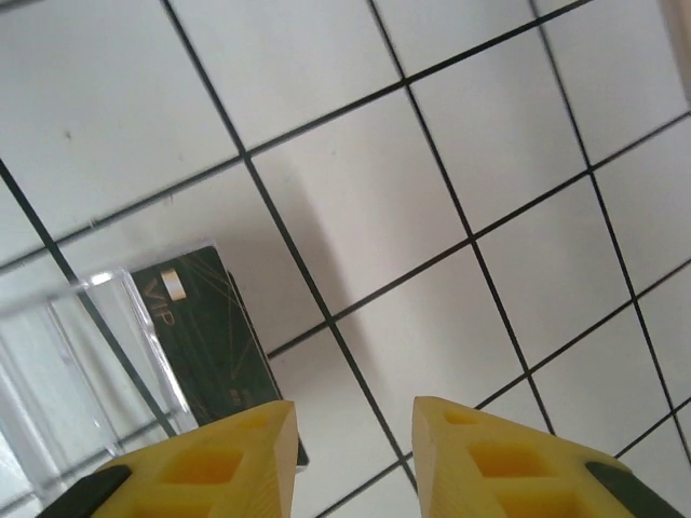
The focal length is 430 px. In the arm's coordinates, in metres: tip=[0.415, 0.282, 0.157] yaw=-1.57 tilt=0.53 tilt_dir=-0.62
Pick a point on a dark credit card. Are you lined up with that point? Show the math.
Dark credit card: pixel (200, 335)
Where the gripper would land: (267, 319)
Gap right in the picture ~ -0.033 m
Gap up in the picture ~ 0.005 m (measured parallel to the ground, though from here the point appears below the landing spot)
Picture right, in the arm's axes = (cos(yaw), sin(yaw)) = (cos(-1.57), sin(-1.57)) = (0.001, -1.000)
Picture up, in the arm's axes = (-sin(yaw), cos(yaw)) = (1.000, 0.001)
Move = gap right * picture right + gap up * picture up = -0.033 * (0.001, -1.000) + 0.005 * (1.000, 0.001) = (0.005, 0.033) m
Target = tip + move = (0.415, 0.282) + (0.005, 0.033) = (0.420, 0.315) m
Distance to move = sqrt(0.005**2 + 0.033**2) = 0.033 m
Lined up (within 0.02 m)? 0.033 >= 0.02, so no
